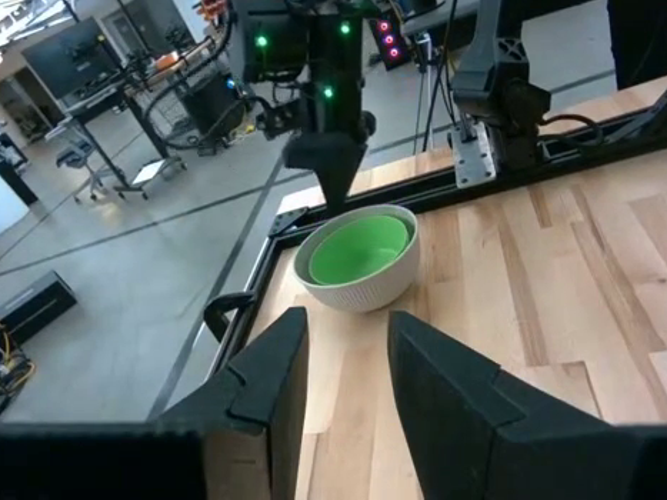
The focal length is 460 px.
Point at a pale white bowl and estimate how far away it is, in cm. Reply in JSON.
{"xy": [363, 295], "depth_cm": 47.9}
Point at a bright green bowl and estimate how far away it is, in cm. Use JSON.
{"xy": [366, 243], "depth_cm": 57.5}
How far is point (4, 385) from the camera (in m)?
2.84
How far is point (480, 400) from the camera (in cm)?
6.4
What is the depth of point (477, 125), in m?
0.70
